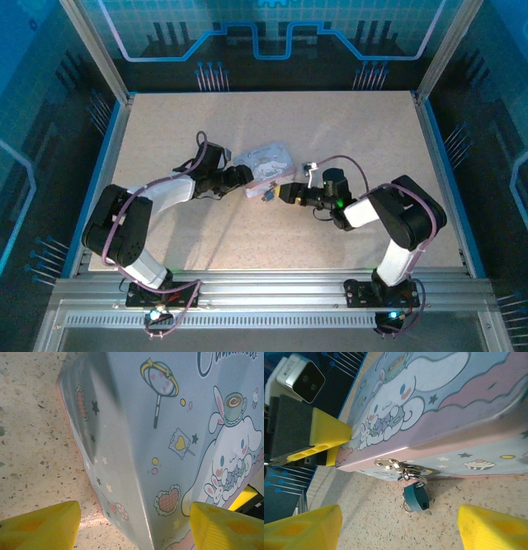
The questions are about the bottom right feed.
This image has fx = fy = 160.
distant one of the spot at pixel (448, 442), the spot at pixel (282, 362) = The spot at pixel (282, 362)
distant one of the spot at pixel (311, 504), the metal hasp near (390, 463) = The spot at pixel (311, 504)
distant one of the spot at pixel (296, 372), the spot at pixel (274, 503) = The spot at pixel (274, 503)
the spot at pixel (296, 372) ↔ the spot at pixel (311, 504) distance = 41.6 cm
estimated 3D distance, the spot at pixel (282, 362) to the metal hasp near (390, 463) = 18.4 cm
viewer distance to the spot at pixel (475, 382) = 6.2 cm
the spot at pixel (516, 439) distance to camera = 6.1 cm
the spot at pixel (475, 382) ↔ the spot at pixel (274, 503) distance = 79.0 cm
